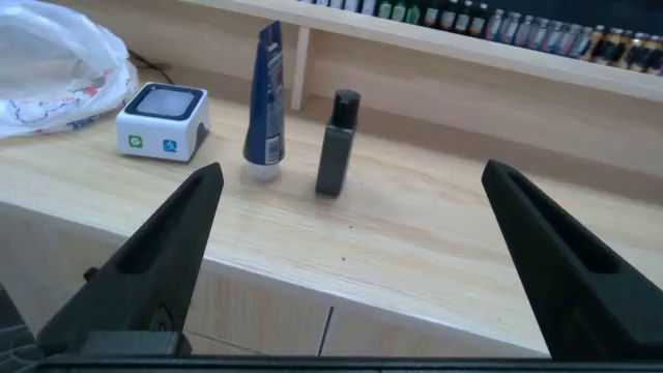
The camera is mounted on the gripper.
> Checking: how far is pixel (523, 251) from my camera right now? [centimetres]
9.8 cm from the camera.
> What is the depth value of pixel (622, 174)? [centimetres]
The depth is 65.8 cm.
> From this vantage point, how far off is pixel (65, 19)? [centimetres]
Looks like 58.5 cm.
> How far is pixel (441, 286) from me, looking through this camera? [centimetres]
I'd say 37.8 cm.
